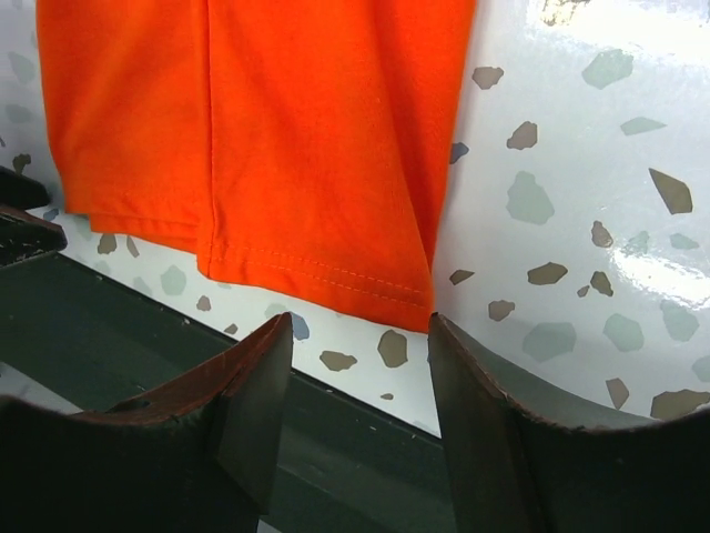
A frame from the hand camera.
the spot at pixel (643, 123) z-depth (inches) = 5.4
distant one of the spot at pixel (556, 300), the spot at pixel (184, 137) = spot at pixel (184, 137)
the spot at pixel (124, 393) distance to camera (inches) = 11.0
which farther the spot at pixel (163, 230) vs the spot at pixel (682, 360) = spot at pixel (163, 230)
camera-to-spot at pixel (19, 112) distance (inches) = 9.6
